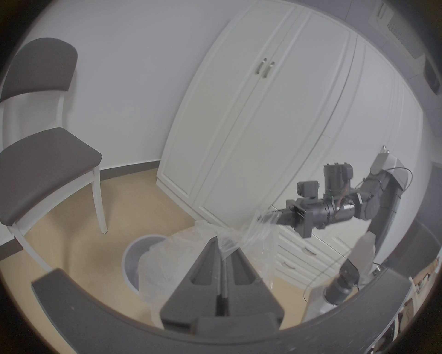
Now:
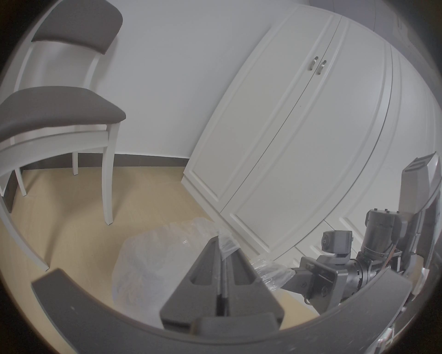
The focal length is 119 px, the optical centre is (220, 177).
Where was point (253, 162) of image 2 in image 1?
[210, 163]
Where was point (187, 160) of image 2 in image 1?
[158, 162]
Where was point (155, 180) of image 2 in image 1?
[134, 186]
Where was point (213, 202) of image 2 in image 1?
[185, 198]
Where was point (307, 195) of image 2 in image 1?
[255, 186]
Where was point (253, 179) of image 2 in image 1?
[212, 177]
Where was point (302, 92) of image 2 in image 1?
[248, 98]
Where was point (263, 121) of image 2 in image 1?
[214, 127]
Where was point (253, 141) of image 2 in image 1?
[208, 146]
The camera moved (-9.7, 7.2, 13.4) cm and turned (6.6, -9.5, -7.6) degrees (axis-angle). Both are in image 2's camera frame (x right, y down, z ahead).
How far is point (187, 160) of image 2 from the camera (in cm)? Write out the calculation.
Same point in image 1: (158, 162)
Lens distortion: too large to triangulate
Depth by eye ≈ 110.2 cm
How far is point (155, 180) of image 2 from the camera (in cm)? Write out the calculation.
Same point in image 1: (134, 186)
Lens distortion: too large to triangulate
Depth by eye ≈ 75.5 cm
